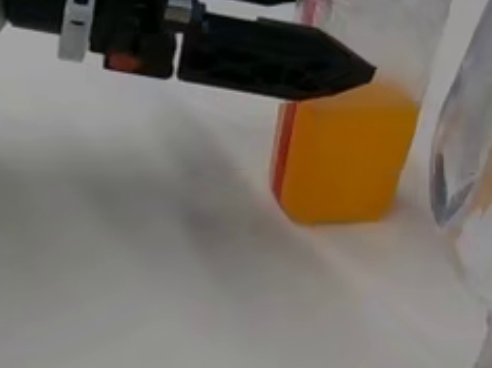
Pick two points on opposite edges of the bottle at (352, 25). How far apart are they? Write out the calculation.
Actual span ≈ 5.7 cm
Opposite edges: (303, 13), (435, 46)
Span in pixels = √((435 − 303)² + (46 − 13)²) = 136 px
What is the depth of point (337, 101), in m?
0.348
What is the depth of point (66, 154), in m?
0.422
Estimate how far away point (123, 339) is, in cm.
31.9
